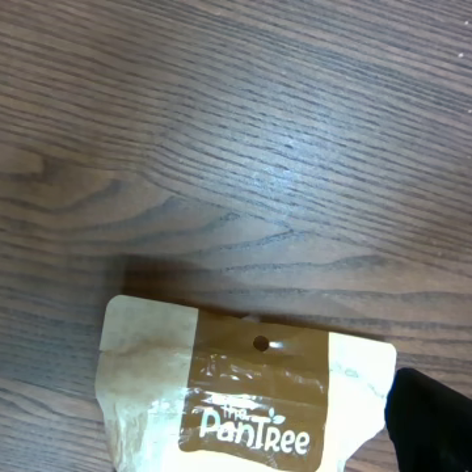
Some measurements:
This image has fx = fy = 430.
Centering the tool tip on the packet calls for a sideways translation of 2.5 centimetres right.
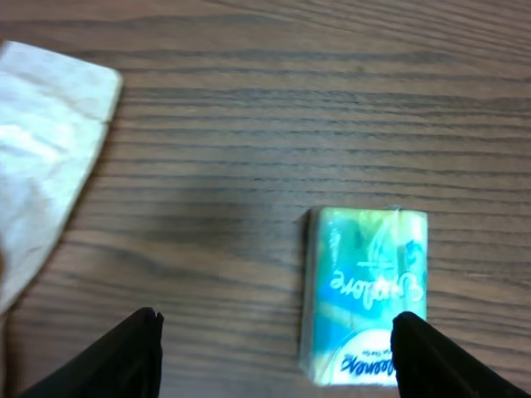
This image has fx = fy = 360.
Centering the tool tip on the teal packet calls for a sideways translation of 3.4 centimetres right.
